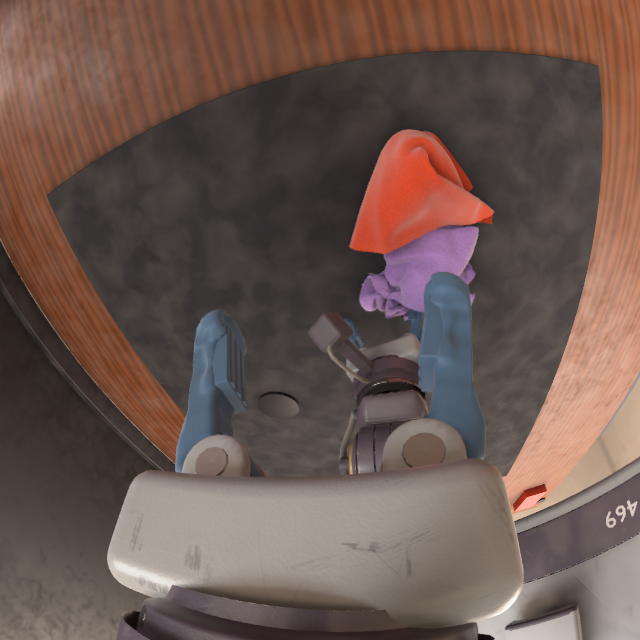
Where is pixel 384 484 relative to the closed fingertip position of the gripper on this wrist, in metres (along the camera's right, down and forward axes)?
(0.006, 0.028, -0.080)

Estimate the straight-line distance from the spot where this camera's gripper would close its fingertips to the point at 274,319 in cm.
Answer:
27.7

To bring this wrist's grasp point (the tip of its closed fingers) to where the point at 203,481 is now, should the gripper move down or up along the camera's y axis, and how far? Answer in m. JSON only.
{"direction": "down", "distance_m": 0.032}

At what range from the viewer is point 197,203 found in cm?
30.3

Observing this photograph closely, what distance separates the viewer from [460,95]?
0.725 ft

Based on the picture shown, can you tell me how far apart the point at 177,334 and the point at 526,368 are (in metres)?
0.535

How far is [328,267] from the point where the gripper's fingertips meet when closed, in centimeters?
22.8

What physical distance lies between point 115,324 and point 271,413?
291 millimetres

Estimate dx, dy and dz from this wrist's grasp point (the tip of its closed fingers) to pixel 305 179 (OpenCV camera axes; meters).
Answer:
(-0.017, -0.133, 0.163)

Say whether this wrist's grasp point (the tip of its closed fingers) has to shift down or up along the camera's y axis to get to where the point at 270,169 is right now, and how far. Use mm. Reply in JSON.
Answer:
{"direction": "up", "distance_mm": 142}

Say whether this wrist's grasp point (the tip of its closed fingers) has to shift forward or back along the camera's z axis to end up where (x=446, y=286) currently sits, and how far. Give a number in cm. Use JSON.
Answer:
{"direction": "back", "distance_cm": 2.4}

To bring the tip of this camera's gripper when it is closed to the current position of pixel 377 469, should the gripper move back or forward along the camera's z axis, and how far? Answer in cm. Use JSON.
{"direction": "forward", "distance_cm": 7.9}

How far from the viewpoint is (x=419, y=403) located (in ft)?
0.793

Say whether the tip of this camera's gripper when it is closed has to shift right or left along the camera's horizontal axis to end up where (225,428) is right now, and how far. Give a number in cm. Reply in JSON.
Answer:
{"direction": "left", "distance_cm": 3.1}

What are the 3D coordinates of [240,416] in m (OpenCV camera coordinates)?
(-0.140, 0.171, 0.532)

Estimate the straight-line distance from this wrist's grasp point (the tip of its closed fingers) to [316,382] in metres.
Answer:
0.352

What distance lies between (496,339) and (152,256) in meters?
0.464

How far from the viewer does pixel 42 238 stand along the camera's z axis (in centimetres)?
32.9

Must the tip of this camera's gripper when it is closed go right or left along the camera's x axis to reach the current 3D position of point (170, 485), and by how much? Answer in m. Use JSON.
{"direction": "left", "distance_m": 0.032}

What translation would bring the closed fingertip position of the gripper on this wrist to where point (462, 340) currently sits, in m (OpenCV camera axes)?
(0.038, 0.009, -0.038)
